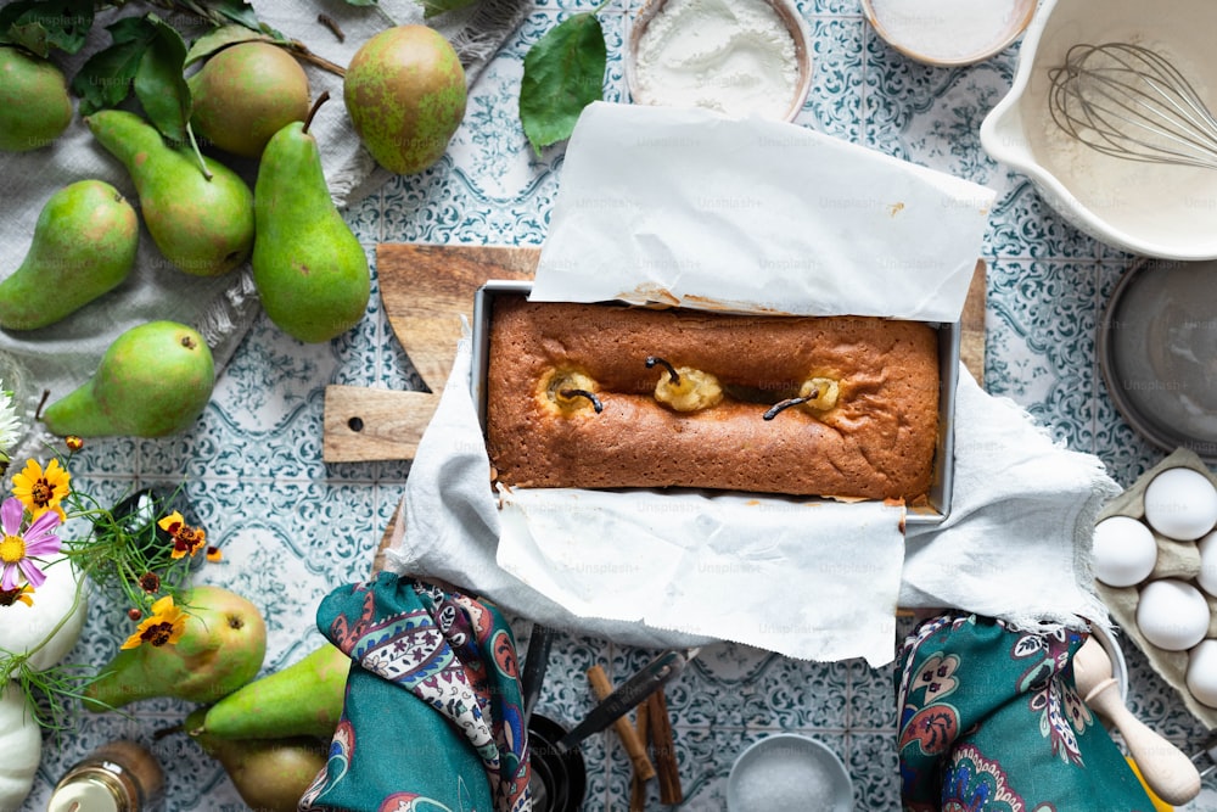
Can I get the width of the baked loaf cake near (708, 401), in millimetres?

105 mm

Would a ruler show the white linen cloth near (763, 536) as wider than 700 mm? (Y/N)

N

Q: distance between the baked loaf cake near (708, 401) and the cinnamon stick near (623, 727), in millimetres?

234 mm

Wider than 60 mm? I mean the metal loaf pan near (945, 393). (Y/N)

Y

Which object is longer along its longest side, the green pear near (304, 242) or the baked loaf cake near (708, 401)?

The baked loaf cake

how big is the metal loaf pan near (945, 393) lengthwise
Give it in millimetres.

298 mm

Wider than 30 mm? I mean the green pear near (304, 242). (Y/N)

Y

